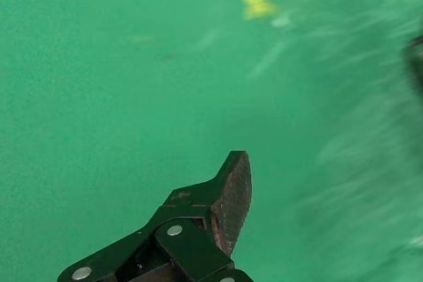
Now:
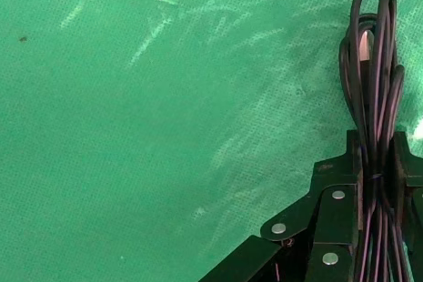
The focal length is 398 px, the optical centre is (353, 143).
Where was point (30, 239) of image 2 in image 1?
hidden
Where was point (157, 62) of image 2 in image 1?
[275, 76]
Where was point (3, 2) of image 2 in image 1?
[152, 29]
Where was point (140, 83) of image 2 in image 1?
[261, 94]
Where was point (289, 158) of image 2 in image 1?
[383, 156]
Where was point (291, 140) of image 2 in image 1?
[384, 141]
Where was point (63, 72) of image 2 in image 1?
[198, 85]
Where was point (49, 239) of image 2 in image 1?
hidden
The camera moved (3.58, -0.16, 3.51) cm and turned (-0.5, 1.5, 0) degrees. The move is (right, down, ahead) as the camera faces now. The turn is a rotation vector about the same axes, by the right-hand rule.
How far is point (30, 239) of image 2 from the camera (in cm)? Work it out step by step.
In image 1: hidden, so can't triangulate
Estimated depth: about 16.1 cm
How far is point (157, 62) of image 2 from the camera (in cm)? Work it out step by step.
In image 1: (275, 76)
Lens distortion: small
With the camera's turn undone = (275, 76) rotated by (0.5, -1.5, 0) degrees = (264, 72)
Disparity in x = 264 - 157 = 107 px
Pixels from centre = 264 - 353 = -89 px
Depth = (focal length * move right - pixels from centre * move ahead) / disparity = (398 * 3.58 - (-89) * 3.51) / 107 = (1424.84 - (-312.39)) / 107 = 1737.23 / 107 = 16.2 cm
